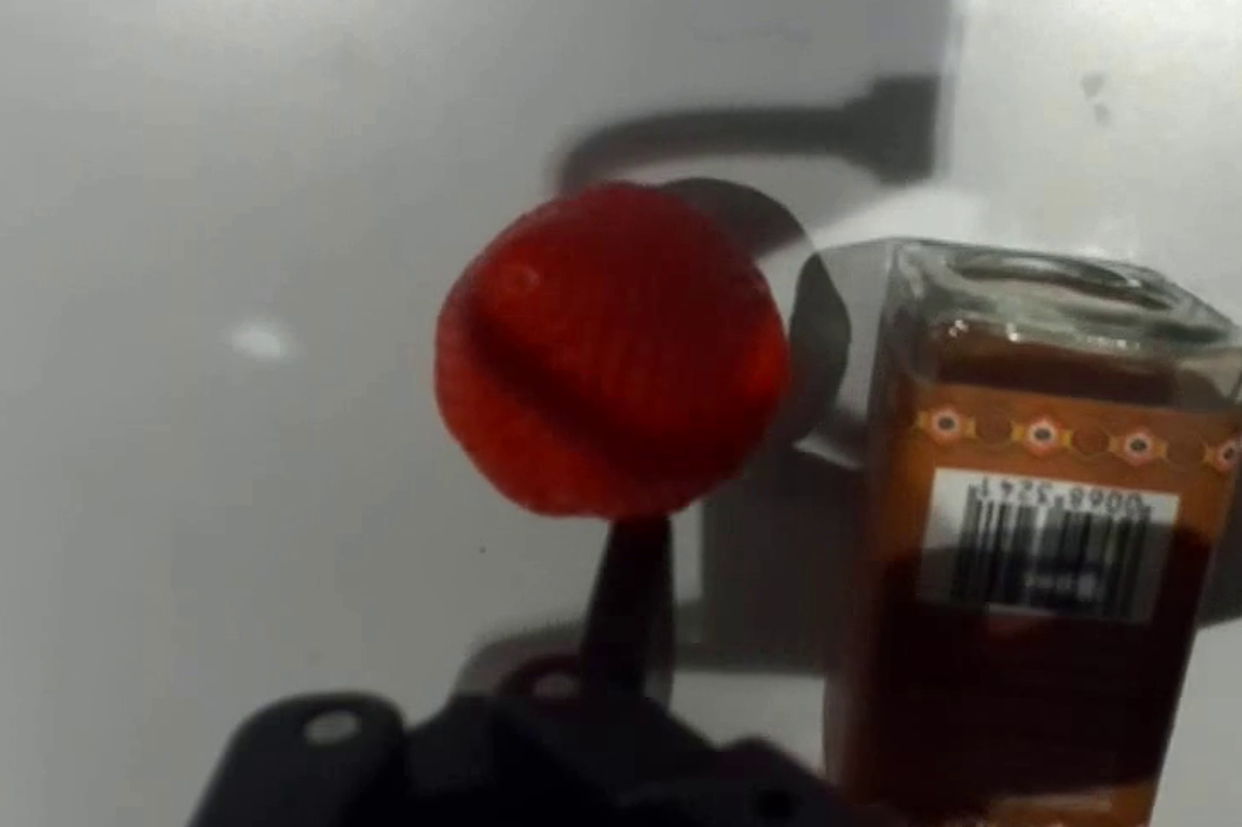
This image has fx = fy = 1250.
Edge to edge, how wide is the red ball at (x=608, y=321)? Give it in cm. Number only. -> 4.2
Estimate the camera's range to the red ball at (x=608, y=321). Give it in cm. Number only. -> 14.3
